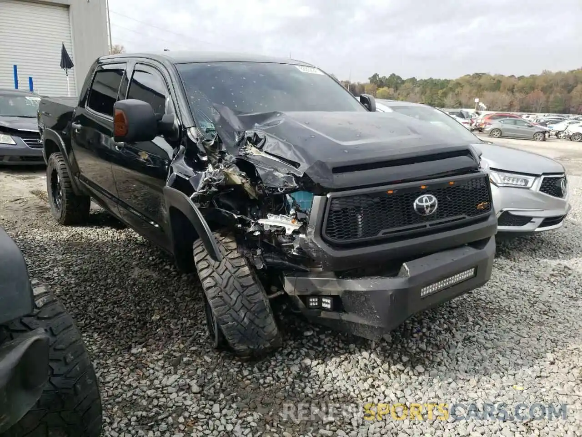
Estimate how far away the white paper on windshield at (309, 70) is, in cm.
412.9
